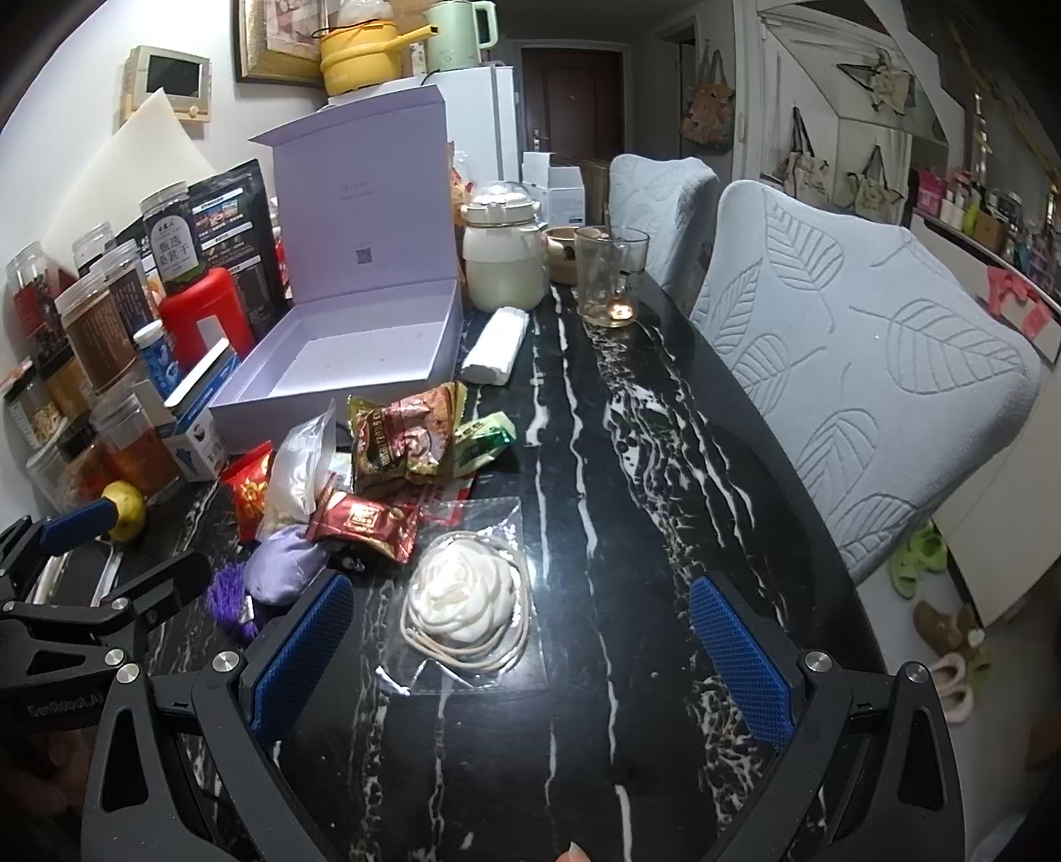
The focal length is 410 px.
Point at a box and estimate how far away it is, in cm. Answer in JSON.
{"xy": [363, 172], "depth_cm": 36.1}
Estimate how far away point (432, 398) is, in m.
0.266
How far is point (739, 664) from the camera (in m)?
0.075
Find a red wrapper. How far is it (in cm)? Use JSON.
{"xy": [249, 474], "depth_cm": 25.0}
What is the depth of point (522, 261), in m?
0.434
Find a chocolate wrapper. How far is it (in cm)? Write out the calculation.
Location: (403, 438)
Edges: (404, 398), (416, 482)
Apparent size = √((416 − 404)² + (482 − 398)²) = 85 px
Actual size ≈ 5.6 cm
Depth = focal length × actual size ÷ apparent size = 410 × 5.6 ÷ 85 = 27.0 cm
